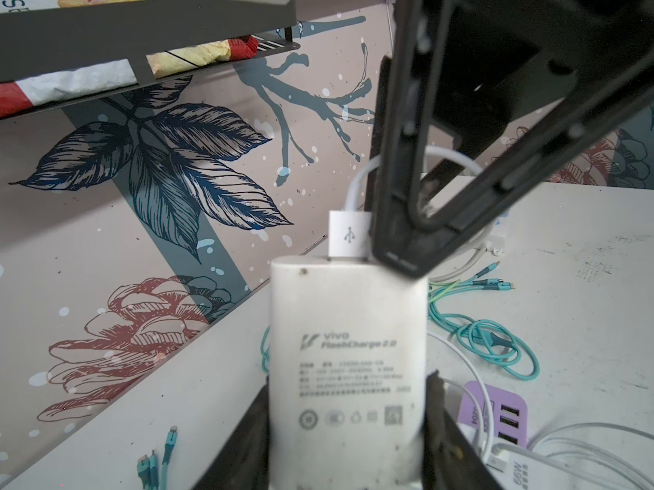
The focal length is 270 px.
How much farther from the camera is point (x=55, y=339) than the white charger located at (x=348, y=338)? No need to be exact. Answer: around 317 millimetres
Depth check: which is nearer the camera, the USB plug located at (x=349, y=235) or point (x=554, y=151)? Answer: point (x=554, y=151)
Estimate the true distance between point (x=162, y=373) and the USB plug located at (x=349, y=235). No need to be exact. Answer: around 449 millimetres
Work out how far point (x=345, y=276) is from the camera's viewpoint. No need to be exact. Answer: around 72 millimetres
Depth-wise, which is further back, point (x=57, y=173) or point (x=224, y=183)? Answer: point (x=224, y=183)
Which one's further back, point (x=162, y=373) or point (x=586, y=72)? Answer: point (x=162, y=373)
